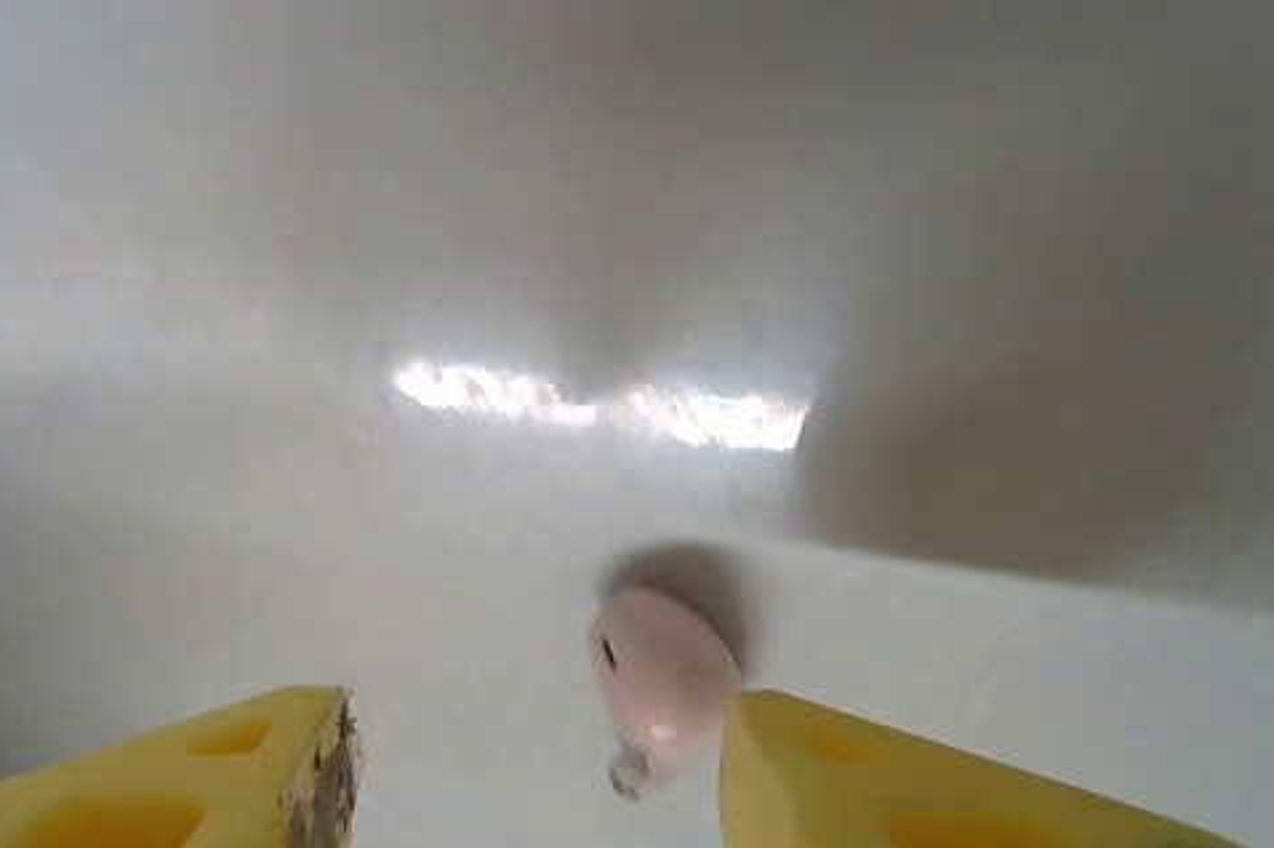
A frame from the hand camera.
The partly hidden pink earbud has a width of 1.5 cm.
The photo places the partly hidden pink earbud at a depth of 10.7 cm.
